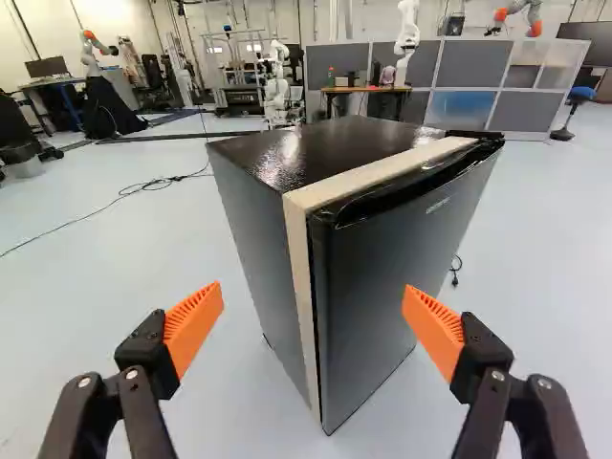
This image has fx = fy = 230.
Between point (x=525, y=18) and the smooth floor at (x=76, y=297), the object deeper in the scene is point (x=525, y=18).
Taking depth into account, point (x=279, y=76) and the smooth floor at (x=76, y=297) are 259.5 centimetres apart.
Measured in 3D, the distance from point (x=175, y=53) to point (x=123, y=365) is 829.4 centimetres.
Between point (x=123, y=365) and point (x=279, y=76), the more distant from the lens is point (x=279, y=76).
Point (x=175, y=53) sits 571.1 centimetres from the camera.
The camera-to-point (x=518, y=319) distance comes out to 101.4 centimetres.
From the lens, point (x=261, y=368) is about 85.8 centimetres away.
